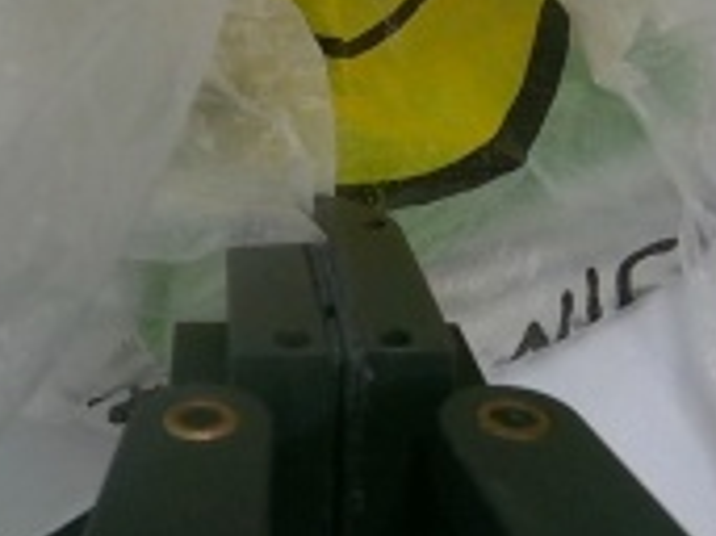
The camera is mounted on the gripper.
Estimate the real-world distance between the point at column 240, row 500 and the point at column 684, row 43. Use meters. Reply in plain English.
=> Around 0.152 meters.
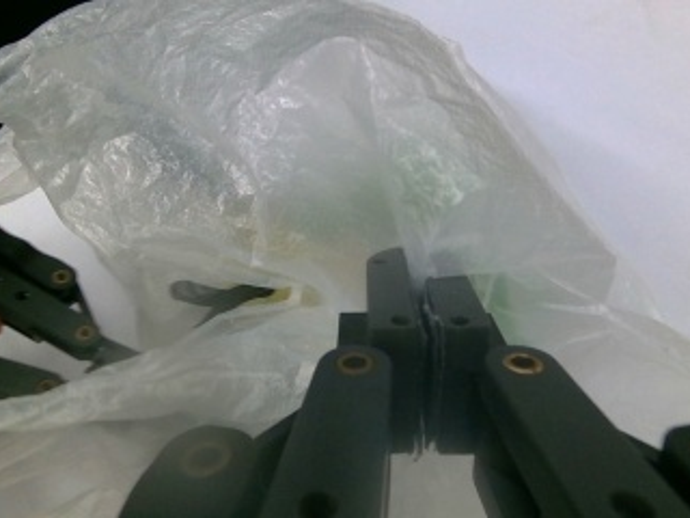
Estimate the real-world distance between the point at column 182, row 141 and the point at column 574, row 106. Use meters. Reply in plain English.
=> Around 0.217 meters.
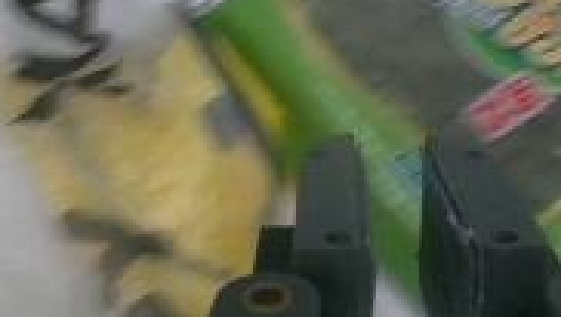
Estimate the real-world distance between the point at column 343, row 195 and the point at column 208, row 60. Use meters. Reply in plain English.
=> Around 0.100 meters.
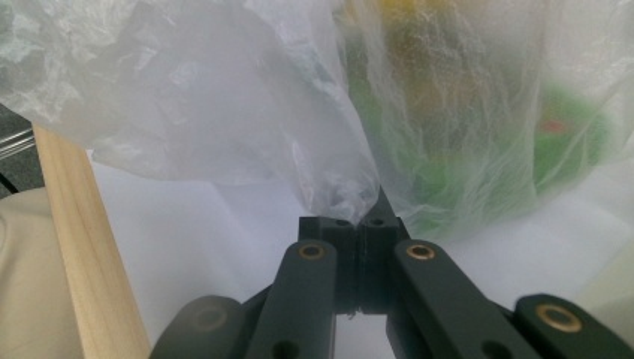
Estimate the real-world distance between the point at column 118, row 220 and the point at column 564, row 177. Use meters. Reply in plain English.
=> Around 0.237 meters.
